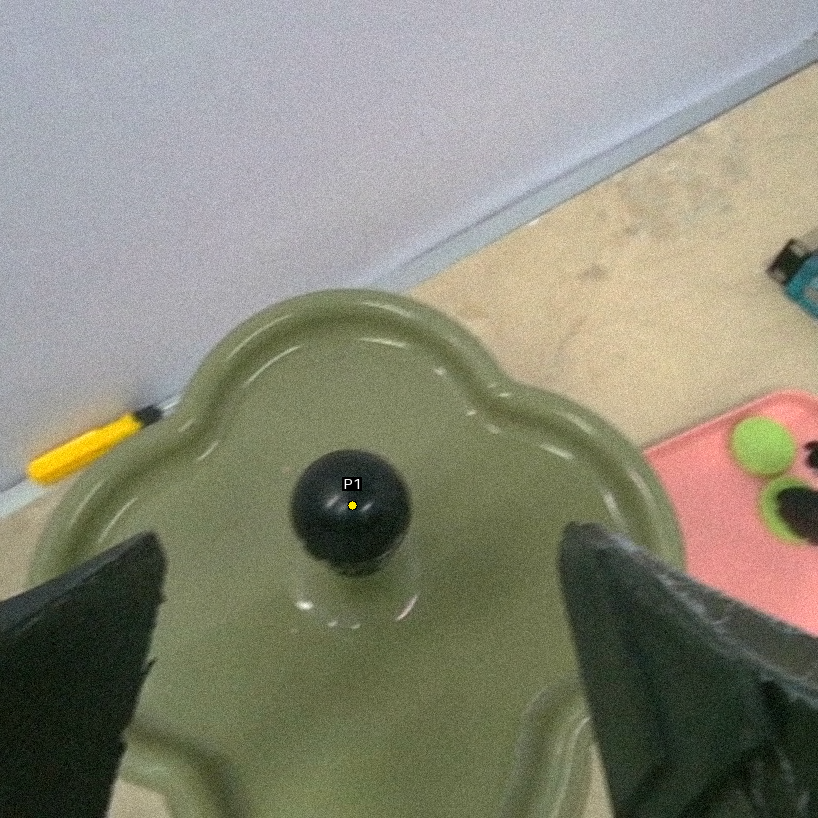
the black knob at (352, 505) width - 2.9 centimeters
